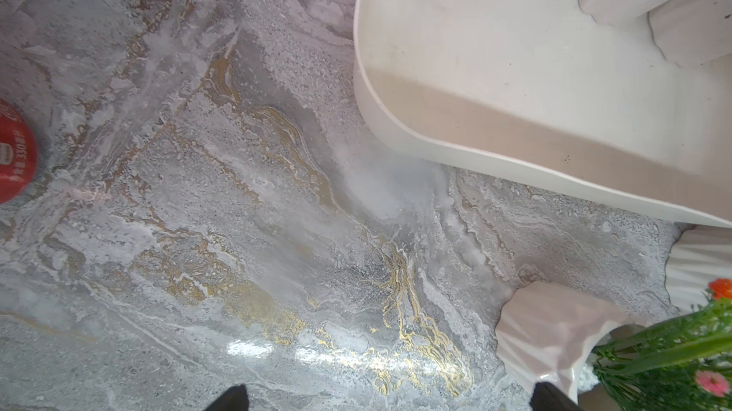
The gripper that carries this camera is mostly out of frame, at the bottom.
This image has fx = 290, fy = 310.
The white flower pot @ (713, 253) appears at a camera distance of 27.0 cm.
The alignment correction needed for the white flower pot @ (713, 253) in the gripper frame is 29.7 cm to the right and 5.1 cm down.
